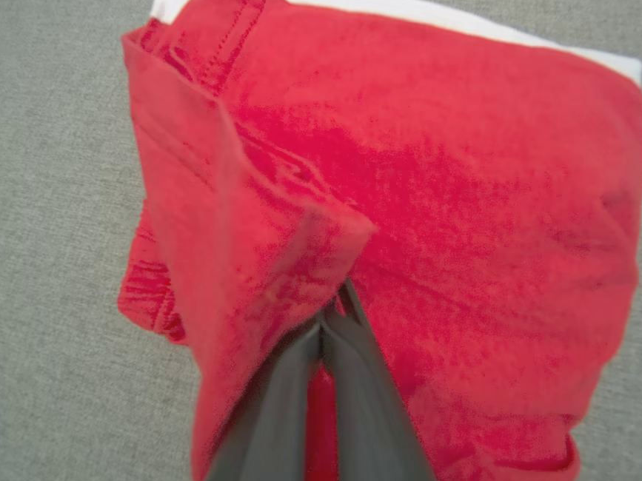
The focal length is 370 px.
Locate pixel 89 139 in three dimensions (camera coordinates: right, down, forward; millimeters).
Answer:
(-113, -49, 171)

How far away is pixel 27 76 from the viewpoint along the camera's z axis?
0.624 feet

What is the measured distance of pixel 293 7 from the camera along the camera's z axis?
0.125 metres

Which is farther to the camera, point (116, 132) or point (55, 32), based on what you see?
point (55, 32)

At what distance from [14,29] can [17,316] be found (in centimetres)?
17.9

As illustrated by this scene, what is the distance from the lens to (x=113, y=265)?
151 mm

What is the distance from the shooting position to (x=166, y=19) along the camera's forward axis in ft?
0.401

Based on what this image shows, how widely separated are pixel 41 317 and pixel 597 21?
282 millimetres

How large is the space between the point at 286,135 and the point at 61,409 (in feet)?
0.459

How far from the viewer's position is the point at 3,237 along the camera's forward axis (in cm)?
16.2

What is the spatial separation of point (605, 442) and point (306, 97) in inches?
5.80

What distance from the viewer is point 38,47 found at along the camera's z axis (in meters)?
0.197

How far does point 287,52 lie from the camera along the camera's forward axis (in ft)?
0.394

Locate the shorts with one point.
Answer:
[469,181]

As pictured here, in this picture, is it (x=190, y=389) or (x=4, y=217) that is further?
(x=4, y=217)

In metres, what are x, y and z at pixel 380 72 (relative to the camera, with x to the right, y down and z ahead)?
(0.019, -0.054, 0.116)

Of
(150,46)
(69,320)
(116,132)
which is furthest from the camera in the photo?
(116,132)

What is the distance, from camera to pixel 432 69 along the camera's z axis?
116 mm
